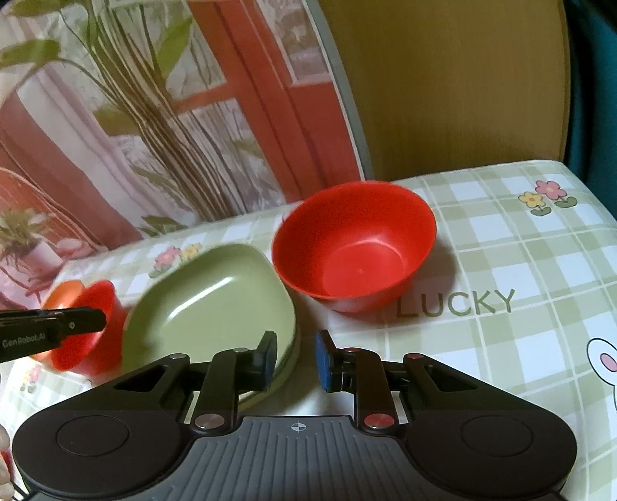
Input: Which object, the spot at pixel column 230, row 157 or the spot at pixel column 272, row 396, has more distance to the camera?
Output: the spot at pixel column 230, row 157
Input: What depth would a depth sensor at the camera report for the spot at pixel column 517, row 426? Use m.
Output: 0.044 metres
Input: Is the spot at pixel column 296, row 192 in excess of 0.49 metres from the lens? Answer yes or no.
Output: no
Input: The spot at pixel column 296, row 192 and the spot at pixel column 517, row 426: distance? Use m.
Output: 0.361 metres
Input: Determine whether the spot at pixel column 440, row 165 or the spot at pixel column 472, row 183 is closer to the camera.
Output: the spot at pixel column 472, row 183
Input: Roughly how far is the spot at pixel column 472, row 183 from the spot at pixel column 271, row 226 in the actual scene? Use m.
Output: 0.234 metres
